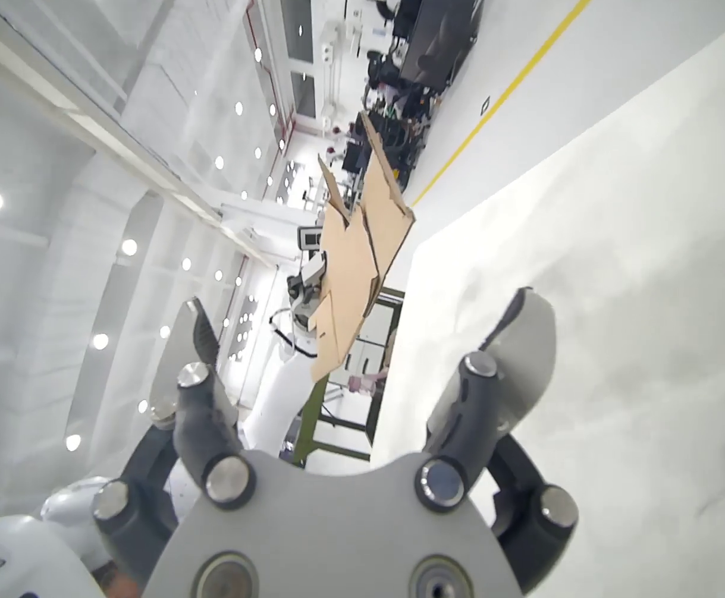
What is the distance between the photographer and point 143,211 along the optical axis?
13.962 ft

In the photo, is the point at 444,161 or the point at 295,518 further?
the point at 444,161

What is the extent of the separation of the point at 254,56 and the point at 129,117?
2.886 metres

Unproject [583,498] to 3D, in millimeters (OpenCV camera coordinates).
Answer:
(162, 147, 205)

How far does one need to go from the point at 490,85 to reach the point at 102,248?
5.130 meters

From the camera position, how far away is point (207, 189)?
15.217ft

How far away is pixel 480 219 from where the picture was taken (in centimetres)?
47.3

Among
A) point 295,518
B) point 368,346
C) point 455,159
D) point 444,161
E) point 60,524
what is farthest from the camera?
point 444,161

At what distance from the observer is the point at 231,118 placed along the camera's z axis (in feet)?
15.845

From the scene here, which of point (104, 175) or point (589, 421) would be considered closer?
point (589, 421)

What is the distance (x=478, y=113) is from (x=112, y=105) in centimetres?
407.2

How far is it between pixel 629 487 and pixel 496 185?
1823mm

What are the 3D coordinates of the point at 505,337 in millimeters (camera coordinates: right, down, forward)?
(41, 11, 84)

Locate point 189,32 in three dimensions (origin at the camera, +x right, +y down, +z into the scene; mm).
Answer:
(-2413, -3712, 3328)

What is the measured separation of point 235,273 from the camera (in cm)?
677.8

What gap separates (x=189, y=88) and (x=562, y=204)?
5330mm

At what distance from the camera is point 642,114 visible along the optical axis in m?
0.214

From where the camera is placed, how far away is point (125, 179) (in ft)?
12.016

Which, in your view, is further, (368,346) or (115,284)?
(115,284)

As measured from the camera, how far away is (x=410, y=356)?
650 millimetres

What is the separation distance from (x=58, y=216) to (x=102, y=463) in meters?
4.349

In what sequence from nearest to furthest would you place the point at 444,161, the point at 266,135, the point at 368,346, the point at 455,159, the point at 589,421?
1. the point at 589,421
2. the point at 368,346
3. the point at 455,159
4. the point at 444,161
5. the point at 266,135

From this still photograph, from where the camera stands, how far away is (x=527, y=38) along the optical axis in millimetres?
1580
